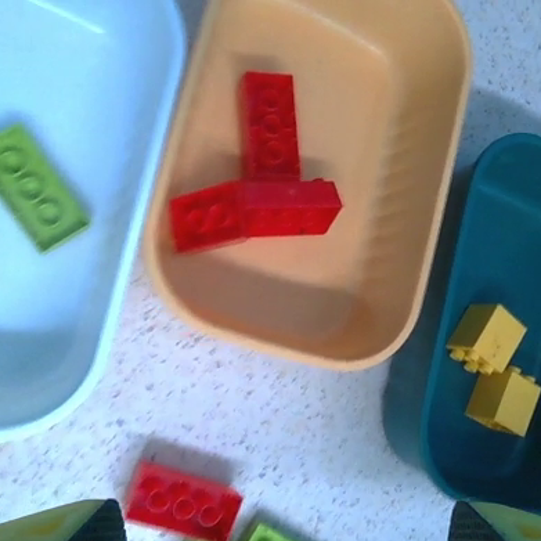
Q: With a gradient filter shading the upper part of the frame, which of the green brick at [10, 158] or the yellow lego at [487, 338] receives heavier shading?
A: The green brick
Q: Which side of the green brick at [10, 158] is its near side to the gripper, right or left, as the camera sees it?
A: Right
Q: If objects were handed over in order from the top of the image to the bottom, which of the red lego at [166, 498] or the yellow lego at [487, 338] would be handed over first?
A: The yellow lego
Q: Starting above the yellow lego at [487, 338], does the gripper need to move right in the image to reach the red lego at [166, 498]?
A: No
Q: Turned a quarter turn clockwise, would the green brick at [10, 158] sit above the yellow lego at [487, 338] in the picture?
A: Yes
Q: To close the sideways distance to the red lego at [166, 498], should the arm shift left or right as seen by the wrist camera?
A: Left
